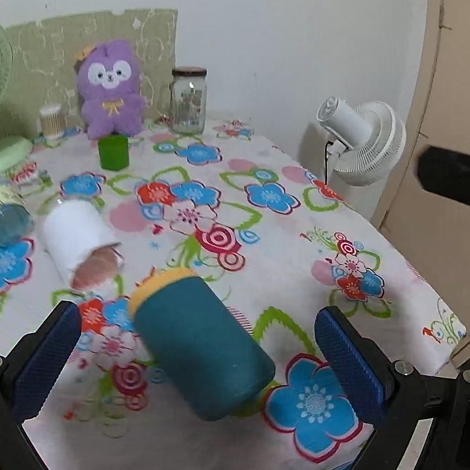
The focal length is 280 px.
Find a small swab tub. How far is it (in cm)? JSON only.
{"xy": [51, 121], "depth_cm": 54.4}
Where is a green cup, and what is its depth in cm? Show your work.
Location: (114, 150)
Edge pixels: (98, 153), (129, 152)
Apparent size = √((129 − 98)² + (153 − 152)²) = 31 px
Physical size ≈ 5.0 cm
Distance from the camera = focal length × physical size / apparent size = 280 × 5.0 / 31 = 45.2 cm
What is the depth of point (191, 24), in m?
0.559
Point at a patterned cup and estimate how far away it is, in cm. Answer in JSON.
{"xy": [3, 213], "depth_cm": 27.0}
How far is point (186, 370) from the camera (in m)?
0.160
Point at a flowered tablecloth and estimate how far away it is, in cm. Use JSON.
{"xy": [267, 224], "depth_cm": 35.3}
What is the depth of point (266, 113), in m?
0.782
